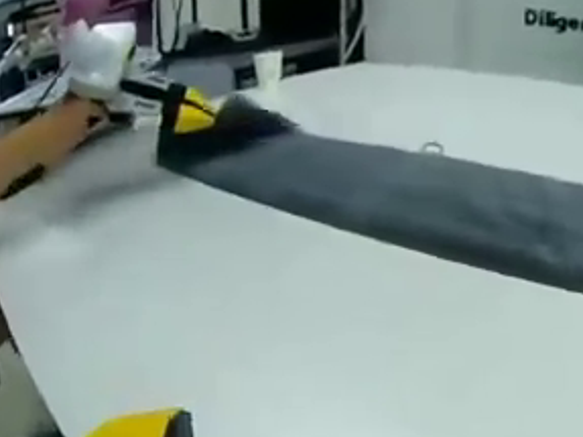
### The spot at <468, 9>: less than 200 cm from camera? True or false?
False.

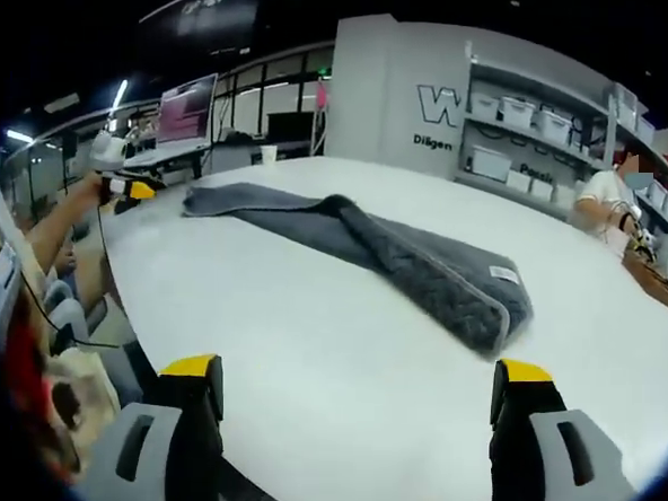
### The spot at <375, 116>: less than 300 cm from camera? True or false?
True.

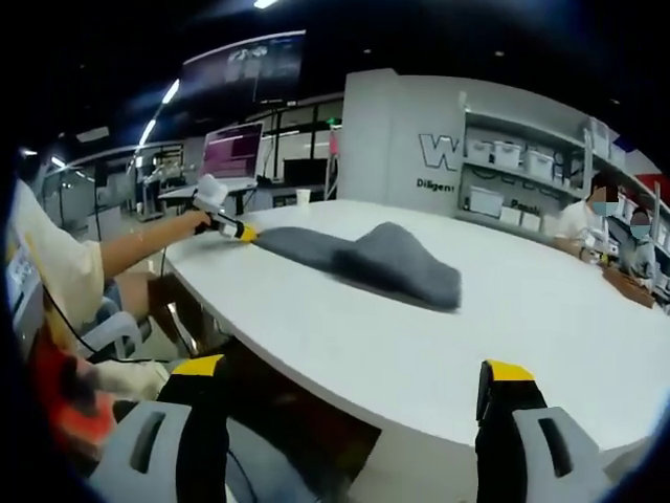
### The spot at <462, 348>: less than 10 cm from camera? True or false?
False.

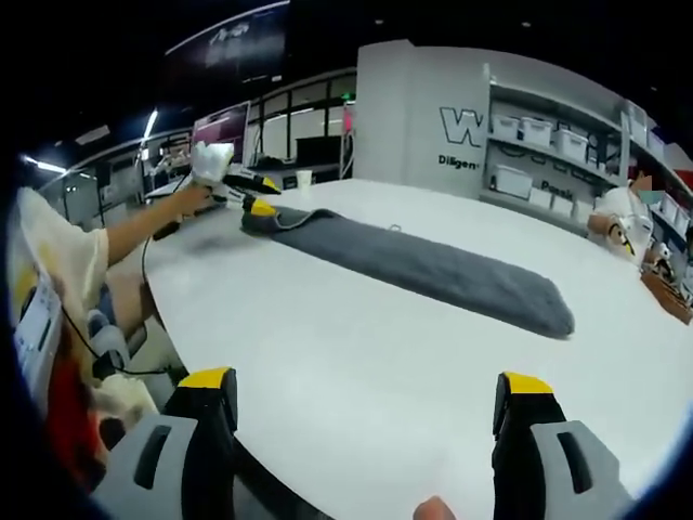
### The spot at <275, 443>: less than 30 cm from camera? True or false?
True.

